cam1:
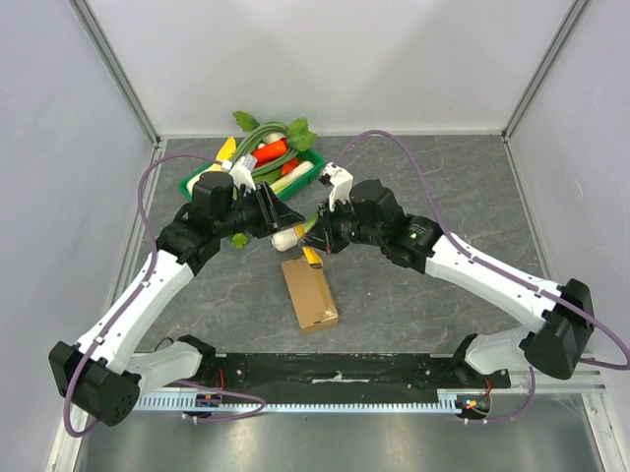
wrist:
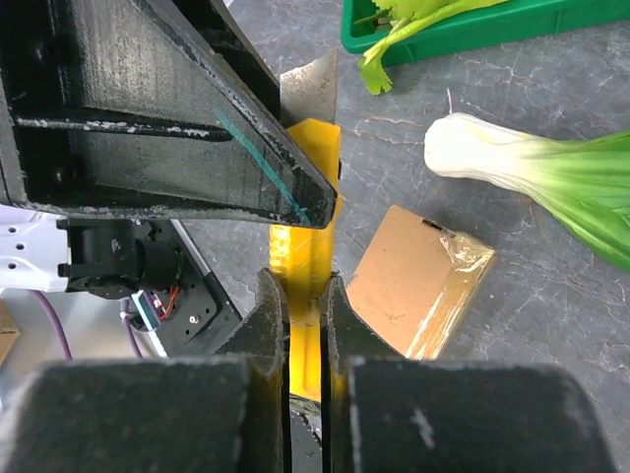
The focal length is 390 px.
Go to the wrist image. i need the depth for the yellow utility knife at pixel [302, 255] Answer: 135 millimetres
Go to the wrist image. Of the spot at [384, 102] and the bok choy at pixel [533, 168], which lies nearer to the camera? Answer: the bok choy at pixel [533, 168]
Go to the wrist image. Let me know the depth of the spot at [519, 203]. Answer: 335 millimetres
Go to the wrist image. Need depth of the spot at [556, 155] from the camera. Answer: 274 millimetres
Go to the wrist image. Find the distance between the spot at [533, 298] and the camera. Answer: 320 millimetres
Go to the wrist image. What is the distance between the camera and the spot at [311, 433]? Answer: 388 millimetres
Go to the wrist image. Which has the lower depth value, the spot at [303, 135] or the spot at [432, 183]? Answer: the spot at [303, 135]
